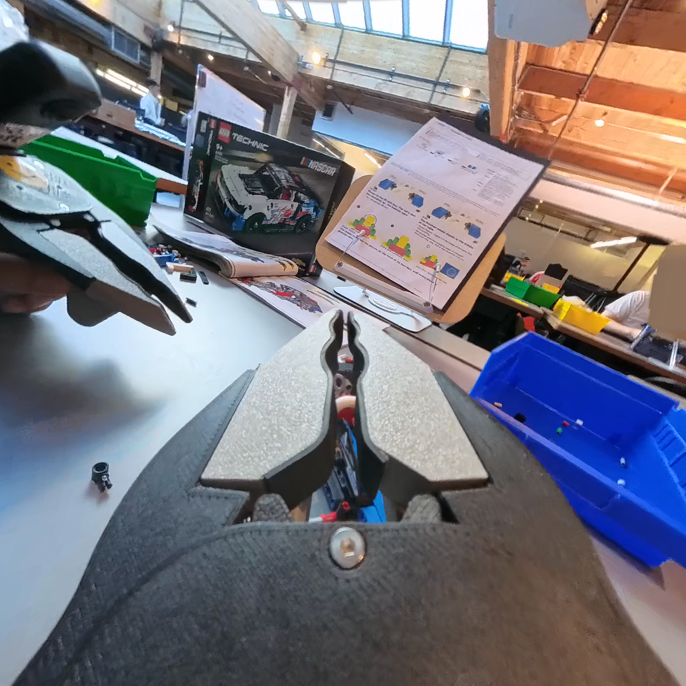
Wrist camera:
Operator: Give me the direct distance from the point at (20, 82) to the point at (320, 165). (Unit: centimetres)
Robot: 56.6 centimetres.
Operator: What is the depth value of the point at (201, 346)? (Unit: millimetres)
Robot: 318 millimetres.
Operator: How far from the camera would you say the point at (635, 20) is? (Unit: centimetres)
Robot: 287.8 centimetres.
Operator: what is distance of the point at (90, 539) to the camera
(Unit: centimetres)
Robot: 14.5 centimetres.
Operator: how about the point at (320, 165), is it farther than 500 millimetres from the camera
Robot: Yes.
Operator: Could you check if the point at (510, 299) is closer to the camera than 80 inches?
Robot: Yes.
